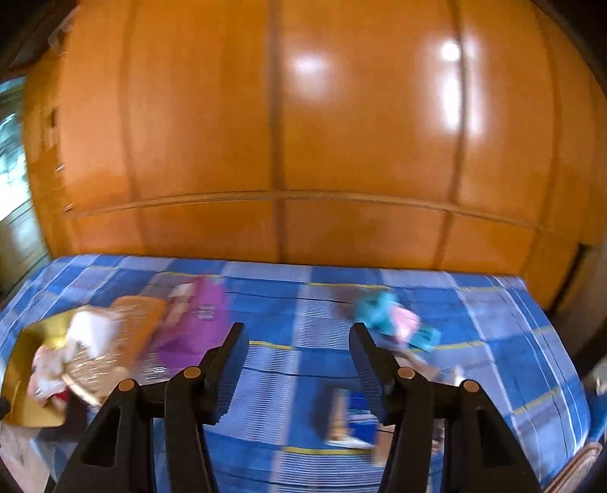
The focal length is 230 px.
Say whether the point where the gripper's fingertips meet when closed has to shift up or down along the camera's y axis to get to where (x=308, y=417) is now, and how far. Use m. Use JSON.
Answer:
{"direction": "down", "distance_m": 0.144}

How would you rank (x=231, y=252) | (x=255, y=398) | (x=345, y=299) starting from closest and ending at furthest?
(x=255, y=398), (x=345, y=299), (x=231, y=252)

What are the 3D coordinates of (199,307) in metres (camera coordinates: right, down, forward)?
(-0.102, 0.045, 0.217)

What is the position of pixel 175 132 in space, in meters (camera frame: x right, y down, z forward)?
(-0.271, -0.285, 0.394)

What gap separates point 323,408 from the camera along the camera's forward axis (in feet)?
0.774

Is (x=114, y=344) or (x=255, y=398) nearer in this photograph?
(x=114, y=344)

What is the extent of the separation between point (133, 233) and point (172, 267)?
0.198 m

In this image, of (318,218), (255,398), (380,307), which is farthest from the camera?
(318,218)

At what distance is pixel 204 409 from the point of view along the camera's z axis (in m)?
0.059

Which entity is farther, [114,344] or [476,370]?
[476,370]

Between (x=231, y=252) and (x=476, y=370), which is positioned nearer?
(x=476, y=370)

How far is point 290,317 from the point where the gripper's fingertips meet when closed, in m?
0.239

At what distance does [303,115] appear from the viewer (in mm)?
369

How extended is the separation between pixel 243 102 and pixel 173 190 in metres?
0.259

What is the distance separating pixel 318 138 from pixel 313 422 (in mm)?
454

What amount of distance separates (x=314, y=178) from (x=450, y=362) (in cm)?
40.7

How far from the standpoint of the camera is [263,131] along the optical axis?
1.286 ft

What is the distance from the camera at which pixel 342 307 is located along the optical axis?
15.02 inches

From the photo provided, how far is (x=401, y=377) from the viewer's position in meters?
0.068

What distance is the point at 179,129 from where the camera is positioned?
15.38 inches

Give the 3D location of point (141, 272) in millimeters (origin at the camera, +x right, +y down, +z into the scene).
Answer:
(-404, 24, 492)

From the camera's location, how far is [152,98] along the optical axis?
0.343m

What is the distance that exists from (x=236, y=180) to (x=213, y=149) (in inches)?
3.38

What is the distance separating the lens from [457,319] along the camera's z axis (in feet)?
1.117

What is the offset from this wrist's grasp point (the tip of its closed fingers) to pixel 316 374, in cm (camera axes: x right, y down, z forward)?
(2.1, 11.0, 14.7)

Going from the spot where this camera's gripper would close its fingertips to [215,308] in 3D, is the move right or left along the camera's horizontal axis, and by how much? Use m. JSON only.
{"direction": "left", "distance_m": 0.089}

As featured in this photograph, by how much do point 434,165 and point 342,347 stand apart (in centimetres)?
39.4
